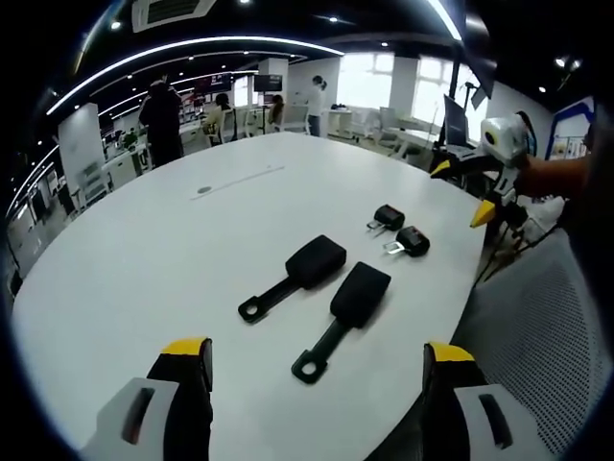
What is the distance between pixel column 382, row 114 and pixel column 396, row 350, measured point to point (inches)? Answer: 136.0
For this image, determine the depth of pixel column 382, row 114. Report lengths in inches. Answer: 105.2
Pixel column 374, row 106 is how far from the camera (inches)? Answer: 143.6
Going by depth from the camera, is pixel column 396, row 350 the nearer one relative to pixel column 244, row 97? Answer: Yes
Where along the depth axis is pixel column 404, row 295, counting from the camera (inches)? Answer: 10.0
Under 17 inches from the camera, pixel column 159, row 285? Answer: Yes
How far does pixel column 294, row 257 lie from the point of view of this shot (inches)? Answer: 10.3
